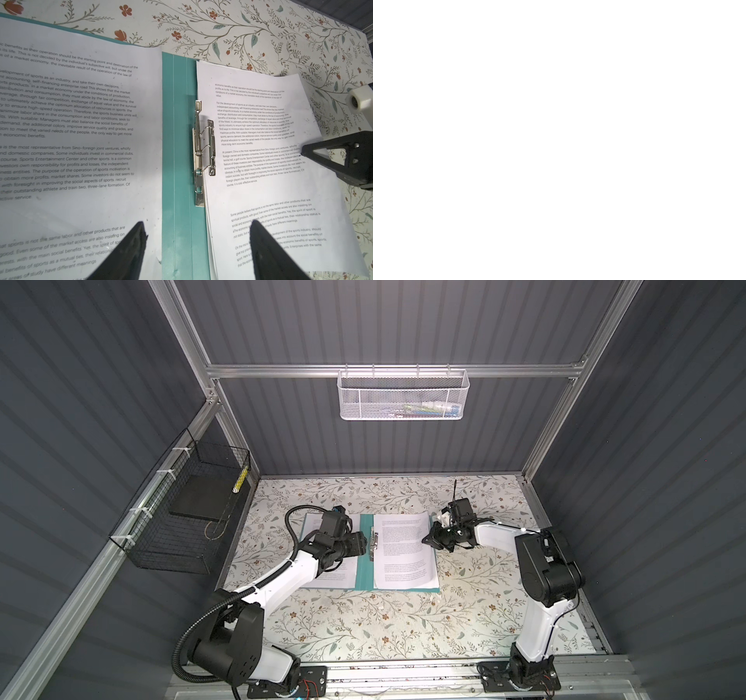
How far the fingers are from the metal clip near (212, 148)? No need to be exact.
roughly 12 centimeters

